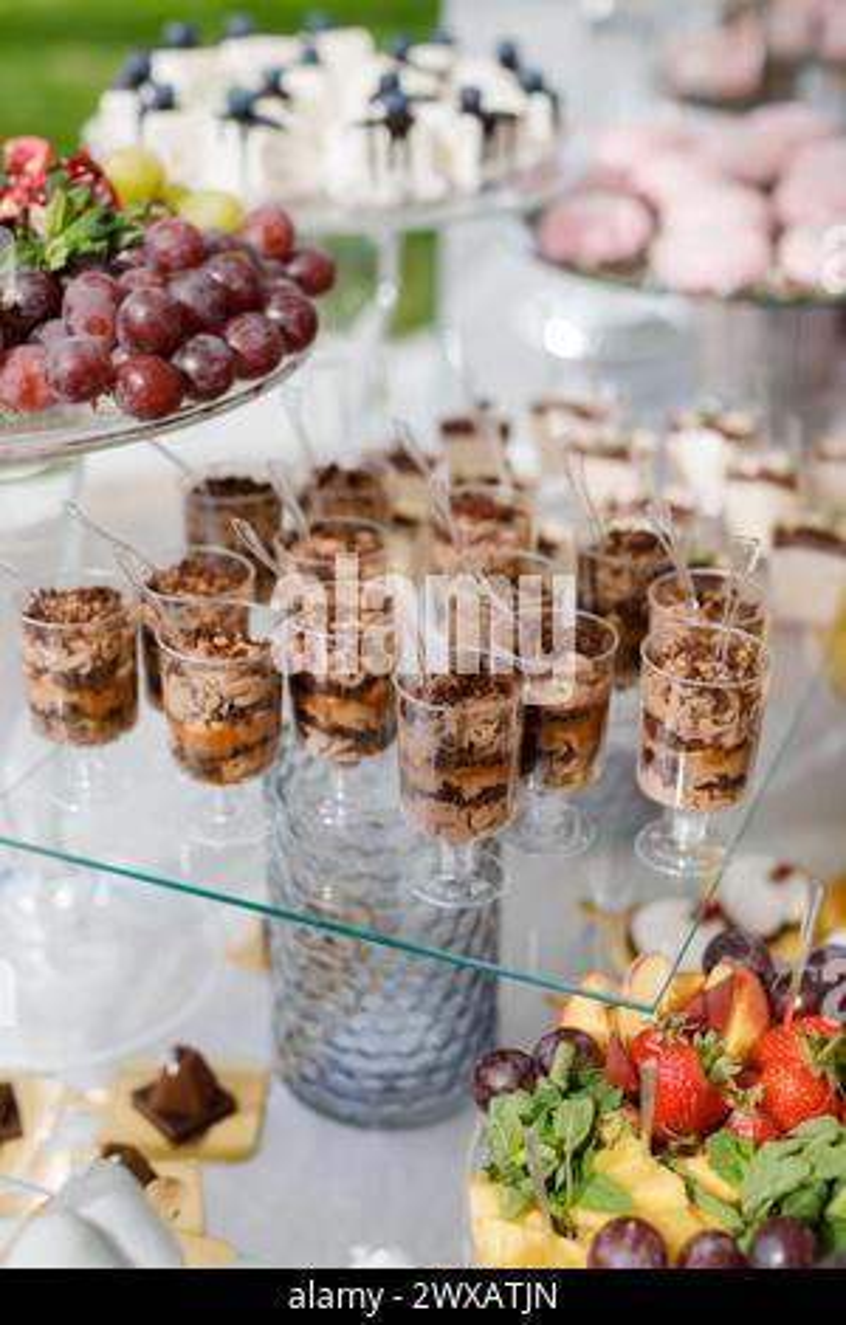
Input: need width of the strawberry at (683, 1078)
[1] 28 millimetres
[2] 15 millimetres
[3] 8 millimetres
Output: [1]
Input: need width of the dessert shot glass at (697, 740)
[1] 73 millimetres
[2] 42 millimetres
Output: [2]
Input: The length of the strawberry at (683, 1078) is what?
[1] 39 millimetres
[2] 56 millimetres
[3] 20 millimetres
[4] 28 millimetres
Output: [1]
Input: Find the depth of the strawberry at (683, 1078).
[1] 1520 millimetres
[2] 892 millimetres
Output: [2]
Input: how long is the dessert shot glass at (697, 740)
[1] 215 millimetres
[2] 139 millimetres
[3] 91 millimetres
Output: [3]
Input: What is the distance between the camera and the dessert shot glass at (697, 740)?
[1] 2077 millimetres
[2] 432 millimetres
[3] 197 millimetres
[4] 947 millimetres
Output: [4]
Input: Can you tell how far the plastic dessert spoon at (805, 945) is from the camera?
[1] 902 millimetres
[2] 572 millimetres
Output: [1]
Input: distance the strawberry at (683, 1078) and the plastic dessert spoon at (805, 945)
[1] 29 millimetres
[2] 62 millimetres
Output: [2]
